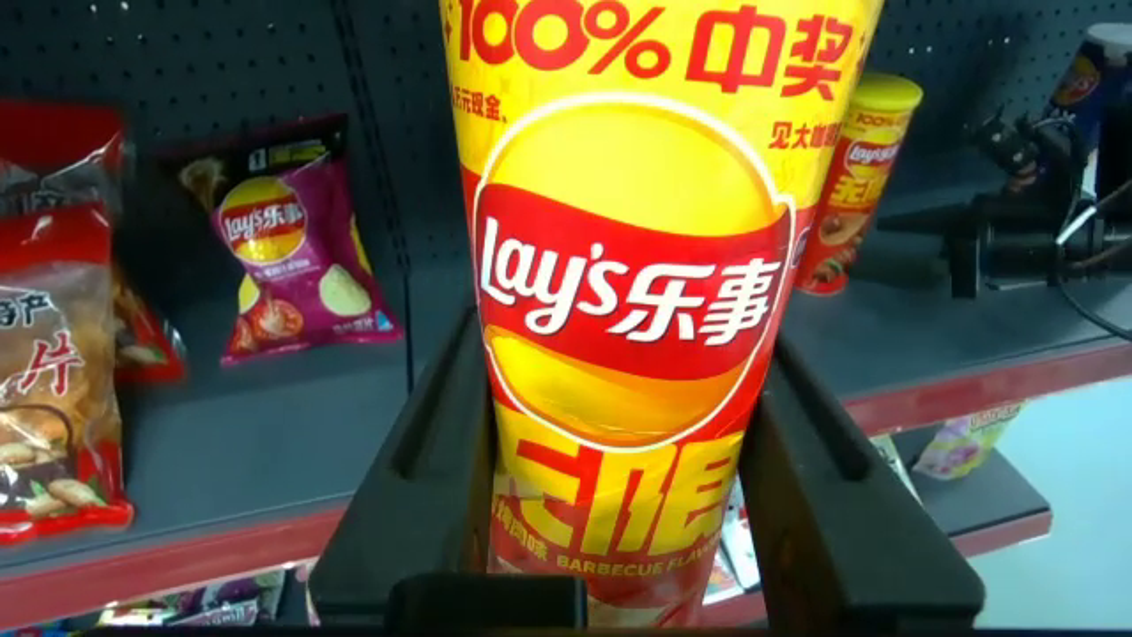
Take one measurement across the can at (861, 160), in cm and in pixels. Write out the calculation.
True size: about 21.0 cm
Opposite edges: (808, 290), (896, 76)
Size in the image = sqrt((896 - 808)^2 + (290 - 76)^2) = 231 px
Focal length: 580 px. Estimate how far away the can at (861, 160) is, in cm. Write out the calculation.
Distance = focal length * true size / size in the image = 580 * 21.0 / 231 = 52.7 cm
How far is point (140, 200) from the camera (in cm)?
55.1
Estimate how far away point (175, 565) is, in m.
0.41
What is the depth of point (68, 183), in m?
0.49
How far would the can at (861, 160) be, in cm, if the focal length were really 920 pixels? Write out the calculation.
Distance = focal length * true size / size in the image = 920 * 21.0 / 231 = 83.6 cm
